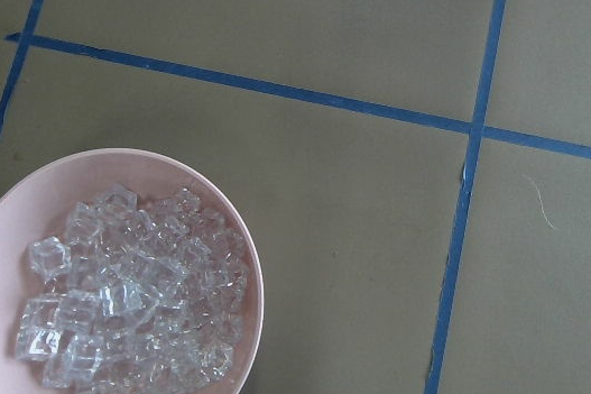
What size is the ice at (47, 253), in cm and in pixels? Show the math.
True span: about 2.9 cm
Edge pixels: (41, 240), (57, 275)
Span in pixels = sqrt((57 - 41)^2 + (275 - 240)^2) = 38 px
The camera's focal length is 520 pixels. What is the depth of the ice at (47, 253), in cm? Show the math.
Distance = focal length * true span / span in pixels = 520 * 2.9 / 38 = 39.7 cm
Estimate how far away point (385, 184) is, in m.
0.43
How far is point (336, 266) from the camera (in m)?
0.42
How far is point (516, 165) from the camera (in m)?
0.44
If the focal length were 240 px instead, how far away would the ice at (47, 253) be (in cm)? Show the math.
Distance = focal length * true span / span in pixels = 240 * 2.9 / 38 = 18.3 cm
